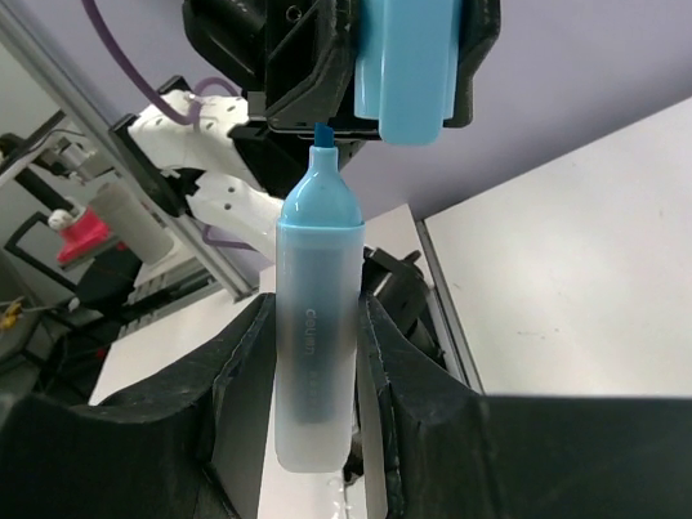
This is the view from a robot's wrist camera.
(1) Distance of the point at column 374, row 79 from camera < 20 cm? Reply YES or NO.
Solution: YES.
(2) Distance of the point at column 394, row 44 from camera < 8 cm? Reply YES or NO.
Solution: NO.
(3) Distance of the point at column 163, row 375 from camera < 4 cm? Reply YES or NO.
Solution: NO.
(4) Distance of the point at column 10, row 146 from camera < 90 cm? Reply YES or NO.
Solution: NO.
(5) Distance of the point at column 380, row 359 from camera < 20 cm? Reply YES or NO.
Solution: YES.
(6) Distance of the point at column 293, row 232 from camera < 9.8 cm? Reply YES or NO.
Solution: NO.
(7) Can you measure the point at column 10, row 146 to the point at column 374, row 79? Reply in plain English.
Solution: From the point at column 10, row 146 to the point at column 374, row 79 it is 136.5 cm.
